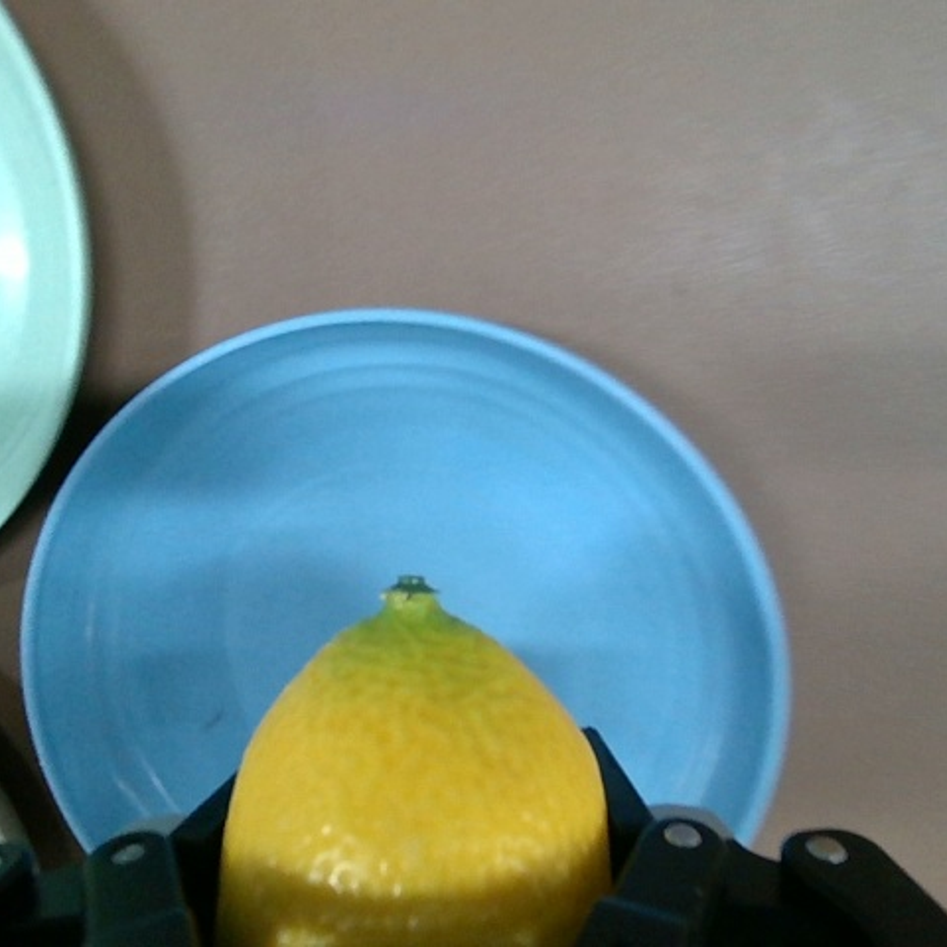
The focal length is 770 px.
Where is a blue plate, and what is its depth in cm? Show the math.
Location: (338, 452)
Opposite edges: (27, 581), (765, 572)
Size in pixels = sqrt((765 - 27)^2 + (581 - 572)^2) = 738 px
Real size ≈ 18.3 cm
Depth = focal length * real size / size in pixels = 770 * 18.3 / 738 = 19.1 cm
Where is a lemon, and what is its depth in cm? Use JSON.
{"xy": [417, 798], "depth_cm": 9.8}
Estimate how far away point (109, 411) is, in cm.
21.2
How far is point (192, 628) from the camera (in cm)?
21.4
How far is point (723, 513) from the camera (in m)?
0.183
